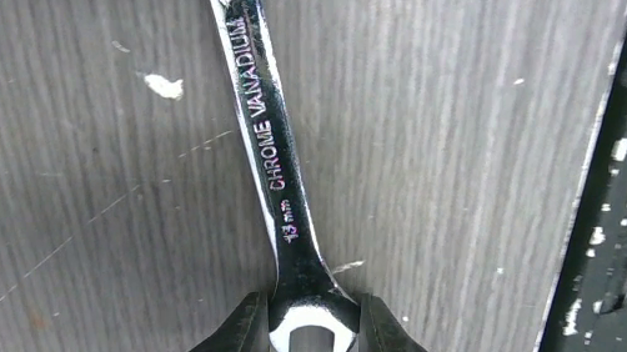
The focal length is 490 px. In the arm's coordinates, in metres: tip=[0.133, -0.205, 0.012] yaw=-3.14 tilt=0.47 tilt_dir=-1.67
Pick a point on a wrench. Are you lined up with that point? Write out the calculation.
Wrench: pixel (309, 297)
Where the gripper would land: (308, 304)
Gap right in the picture: about -0.001 m
Gap up in the picture: about 0.004 m
Picture right, in the arm's axes = (cos(yaw), sin(yaw)) = (cos(-3.14), sin(-3.14)) = (-1.000, -0.002)
Picture up, in the arm's axes = (-sin(yaw), cos(yaw)) = (0.002, -1.000)
Move = gap right * picture right + gap up * picture up = -0.001 * (-1.000, -0.002) + 0.004 * (0.002, -1.000) = (0.001, -0.004) m
Target = tip + move = (0.133, -0.205) + (0.001, -0.004) = (0.134, -0.209) m
Distance to move = sqrt(0.001^2 + (-0.004)^2) = 0.004 m
Lined up (within 0.02 m)? 0.004 < 0.02, so yes
